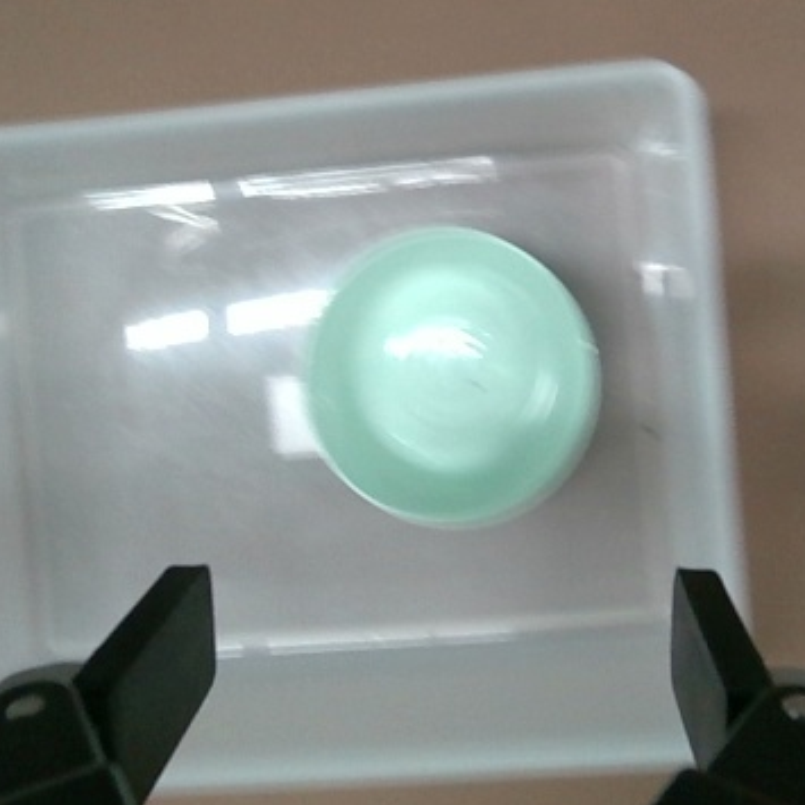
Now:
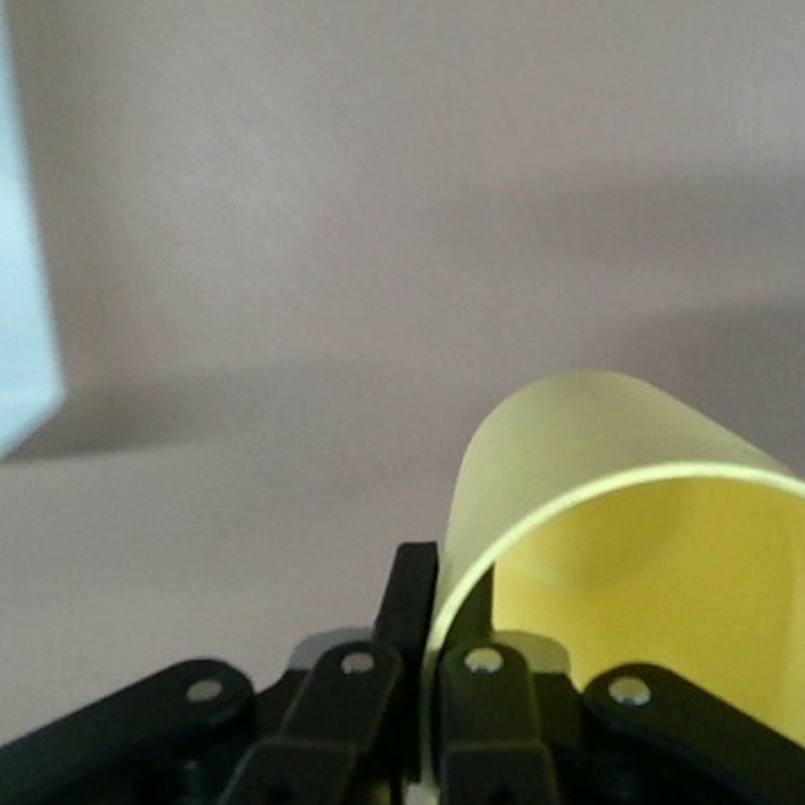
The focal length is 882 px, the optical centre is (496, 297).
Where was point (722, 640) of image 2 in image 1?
out of view
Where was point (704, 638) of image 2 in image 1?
out of view
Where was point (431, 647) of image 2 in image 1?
on the gripper
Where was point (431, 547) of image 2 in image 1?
on the gripper
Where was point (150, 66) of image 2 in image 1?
[770, 354]
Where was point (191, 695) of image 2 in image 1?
on the gripper
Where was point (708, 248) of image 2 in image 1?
out of view
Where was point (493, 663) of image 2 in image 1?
on the gripper
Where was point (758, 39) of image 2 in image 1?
out of view
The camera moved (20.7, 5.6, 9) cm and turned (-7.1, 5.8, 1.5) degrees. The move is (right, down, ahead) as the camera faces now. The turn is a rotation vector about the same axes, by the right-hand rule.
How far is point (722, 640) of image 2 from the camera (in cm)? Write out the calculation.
In image 1: out of view, so can't triangulate
Depth by eye ≈ 19.6 cm
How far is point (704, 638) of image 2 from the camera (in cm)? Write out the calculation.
In image 1: out of view, so can't triangulate
Depth by eye ≈ 20.1 cm
